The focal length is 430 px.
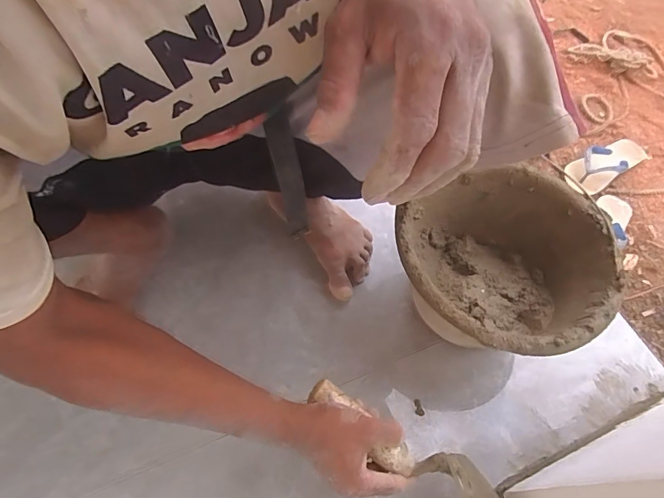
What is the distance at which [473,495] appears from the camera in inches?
16.45

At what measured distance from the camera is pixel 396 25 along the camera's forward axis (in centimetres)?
19.5

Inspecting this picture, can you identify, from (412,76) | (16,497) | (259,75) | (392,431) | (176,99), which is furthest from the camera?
(16,497)

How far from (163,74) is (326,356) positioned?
439 mm

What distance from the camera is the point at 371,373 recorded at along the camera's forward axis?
22.60 inches

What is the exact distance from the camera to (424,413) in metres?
0.554

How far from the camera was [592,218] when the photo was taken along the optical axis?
0.524 m

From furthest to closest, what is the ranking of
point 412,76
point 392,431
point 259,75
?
1. point 392,431
2. point 259,75
3. point 412,76

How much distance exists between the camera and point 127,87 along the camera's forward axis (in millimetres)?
212

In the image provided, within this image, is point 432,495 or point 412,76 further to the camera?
point 432,495

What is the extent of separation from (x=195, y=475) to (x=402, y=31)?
513 millimetres

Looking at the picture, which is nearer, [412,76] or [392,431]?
[412,76]

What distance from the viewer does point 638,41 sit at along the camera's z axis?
1442 mm

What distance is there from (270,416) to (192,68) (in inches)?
11.92

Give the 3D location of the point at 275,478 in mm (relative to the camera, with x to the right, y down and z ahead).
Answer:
(-67, 270, 504)

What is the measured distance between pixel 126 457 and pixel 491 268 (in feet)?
1.727

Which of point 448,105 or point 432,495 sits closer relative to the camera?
point 448,105

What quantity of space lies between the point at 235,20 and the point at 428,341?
0.491m

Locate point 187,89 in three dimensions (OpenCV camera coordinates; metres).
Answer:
(-0.081, -0.089, 0.240)

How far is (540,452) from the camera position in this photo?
0.536m

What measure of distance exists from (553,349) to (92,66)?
0.456 meters

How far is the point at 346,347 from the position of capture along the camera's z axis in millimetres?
592

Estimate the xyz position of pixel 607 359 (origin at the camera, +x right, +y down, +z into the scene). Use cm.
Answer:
(38.9, 15.7, 60.5)
